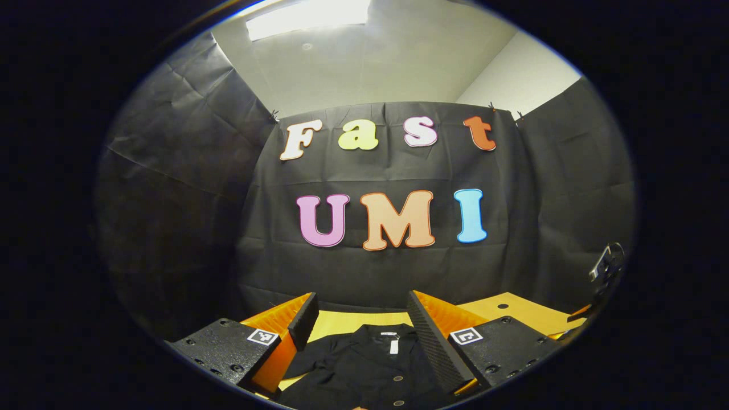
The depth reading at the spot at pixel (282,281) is 0.818m.
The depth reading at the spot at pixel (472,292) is 0.647m.
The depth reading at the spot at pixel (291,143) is 1.042m.
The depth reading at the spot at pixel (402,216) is 0.799m.
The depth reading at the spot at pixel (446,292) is 0.695m.
